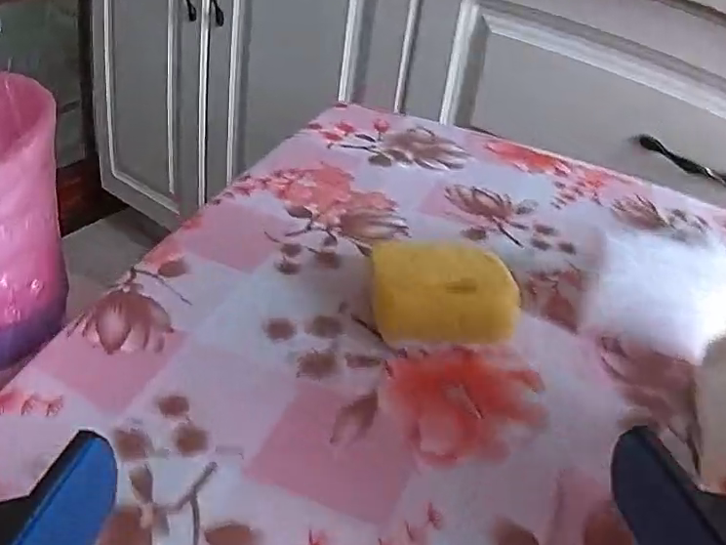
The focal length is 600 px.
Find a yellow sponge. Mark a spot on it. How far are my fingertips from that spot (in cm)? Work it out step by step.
Where the fingertips would meet: at (364, 425), depth ≈ 13.1 cm
Yellow sponge: at (434, 292), depth ≈ 26.3 cm
Forward = object depth - fingertip depth = 26.3 - 13.1 = 13.2 cm
Right of the fingertips ≈ 3.0 cm
Down from the fingertips ≈ -2.4 cm
Straight-line distance = √(forward² + right² + down²) = √(13.2² + 3.0² + (-2.4)²) = 13.7 cm
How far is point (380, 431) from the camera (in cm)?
23.4
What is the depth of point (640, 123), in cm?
59.8
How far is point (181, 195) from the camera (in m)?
1.140
